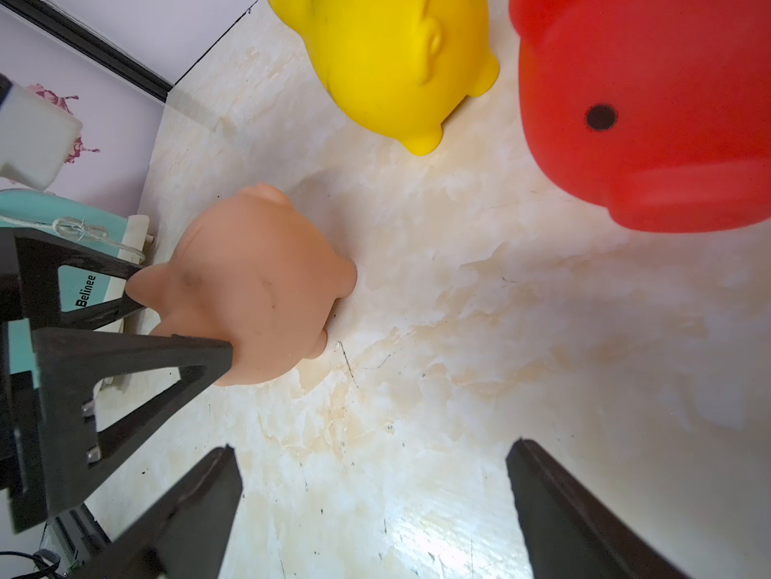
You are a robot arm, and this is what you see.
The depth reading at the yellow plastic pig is sixteen centimetres.
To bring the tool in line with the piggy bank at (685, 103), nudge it right.
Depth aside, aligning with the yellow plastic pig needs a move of one centimetre right and eleven centimetres up.
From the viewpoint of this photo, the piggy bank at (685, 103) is eight centimetres away.
